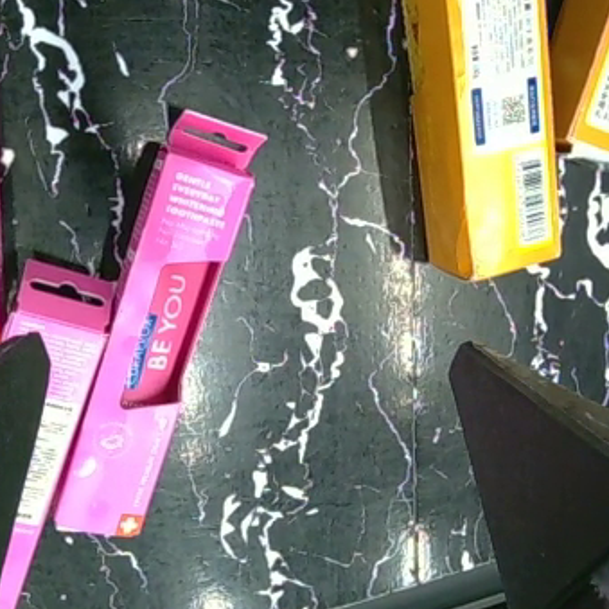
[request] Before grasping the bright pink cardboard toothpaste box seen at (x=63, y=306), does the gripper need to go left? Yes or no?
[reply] Yes
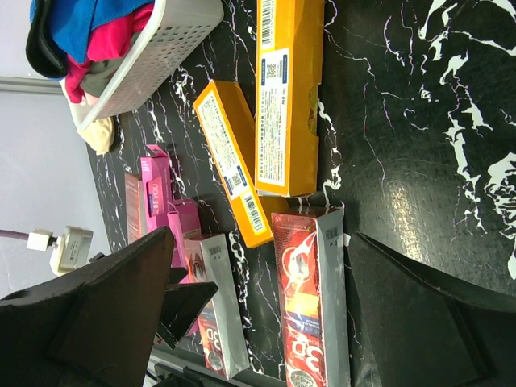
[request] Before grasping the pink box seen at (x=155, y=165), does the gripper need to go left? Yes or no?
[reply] Yes
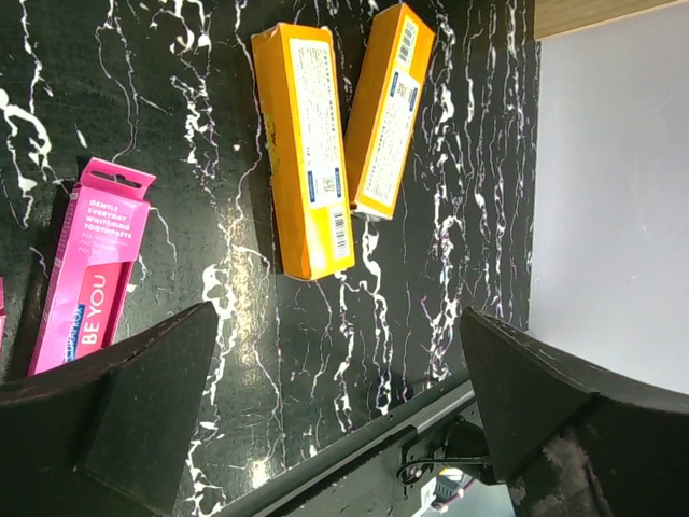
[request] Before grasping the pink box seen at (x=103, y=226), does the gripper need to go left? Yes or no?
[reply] Yes
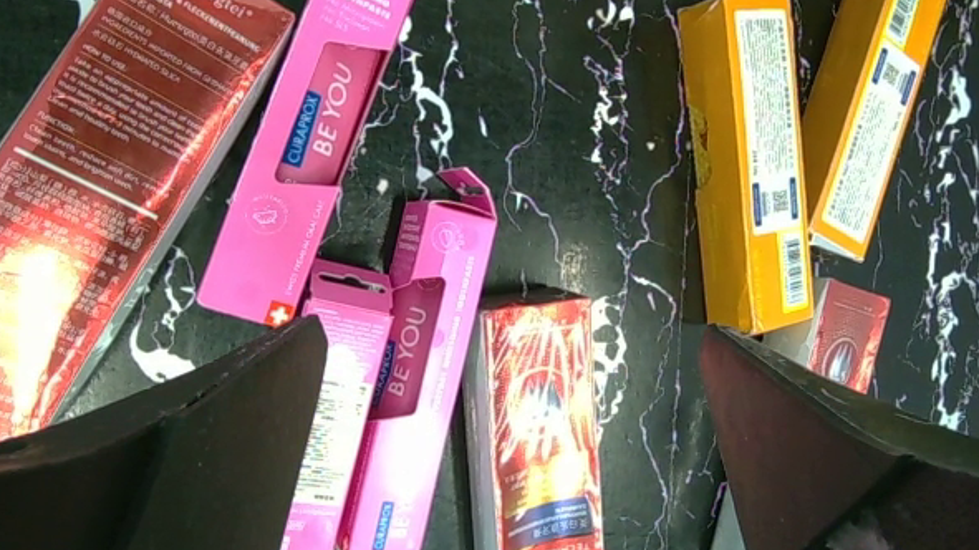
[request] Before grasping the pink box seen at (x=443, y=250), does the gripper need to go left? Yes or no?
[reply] Yes
